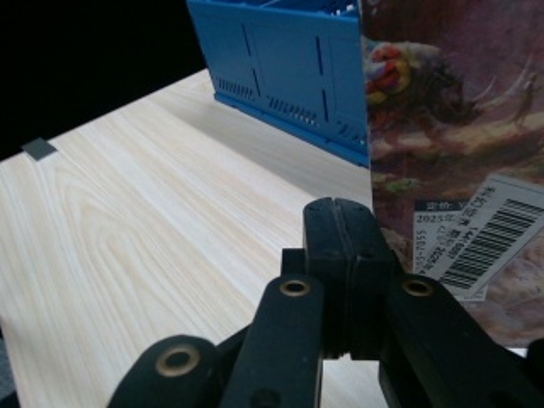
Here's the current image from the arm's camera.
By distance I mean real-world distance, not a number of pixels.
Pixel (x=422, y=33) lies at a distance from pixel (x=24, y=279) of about 25.7 centimetres.
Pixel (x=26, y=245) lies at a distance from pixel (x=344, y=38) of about 25.0 centimetres.
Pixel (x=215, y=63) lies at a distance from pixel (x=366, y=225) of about 31.7 centimetres.
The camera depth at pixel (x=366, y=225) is 8.9 centimetres.
